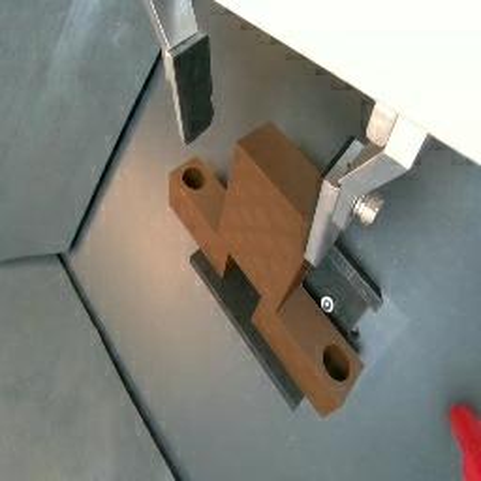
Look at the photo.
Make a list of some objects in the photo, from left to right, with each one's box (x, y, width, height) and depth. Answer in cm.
brown block with holes: [169, 158, 66, 118]; 23.4 cm
black metal bracket: [190, 246, 191, 164]; 22.6 cm
brown block with holes: [220, 124, 101, 184]; 15.7 cm
brown block with holes: [254, 286, 109, 129]; 19.5 cm

